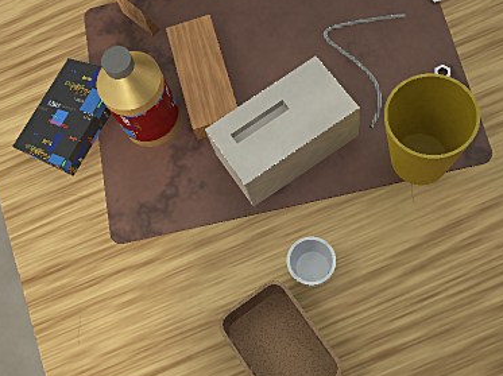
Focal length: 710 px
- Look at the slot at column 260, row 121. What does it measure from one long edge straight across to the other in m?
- Roughly 0.013 metres
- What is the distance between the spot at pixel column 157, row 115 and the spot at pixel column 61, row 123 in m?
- Roughly 0.135 metres
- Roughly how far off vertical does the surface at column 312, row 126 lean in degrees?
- Roughly 90 degrees
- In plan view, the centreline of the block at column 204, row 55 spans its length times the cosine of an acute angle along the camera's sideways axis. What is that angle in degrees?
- Roughly 75 degrees
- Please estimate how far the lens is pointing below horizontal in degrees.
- Roughly 70 degrees
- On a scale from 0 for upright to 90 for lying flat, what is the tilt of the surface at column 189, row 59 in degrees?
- Roughly 90 degrees
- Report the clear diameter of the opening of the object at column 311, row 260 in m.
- Roughly 0.042 metres
